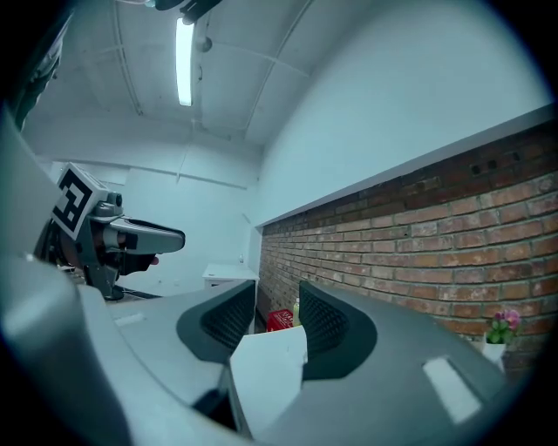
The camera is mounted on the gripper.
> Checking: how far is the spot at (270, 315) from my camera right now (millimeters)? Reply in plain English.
Looking through the camera, the spot at (270, 315) is about 973 mm away.
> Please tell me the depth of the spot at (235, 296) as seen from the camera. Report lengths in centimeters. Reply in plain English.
Seen from the camera, the spot at (235, 296) lies at a depth of 7.3 cm.
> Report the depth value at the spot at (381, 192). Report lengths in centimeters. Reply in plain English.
The distance between the lens and the spot at (381, 192) is 54.3 cm.
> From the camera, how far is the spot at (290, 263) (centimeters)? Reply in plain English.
Relative to the camera, the spot at (290, 263) sits at a depth of 121.1 cm.
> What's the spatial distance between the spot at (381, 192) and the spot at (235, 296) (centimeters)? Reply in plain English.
Going straight from the spot at (381, 192) to the spot at (235, 296) covers 72.6 cm.
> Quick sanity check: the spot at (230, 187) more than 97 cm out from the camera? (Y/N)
Y
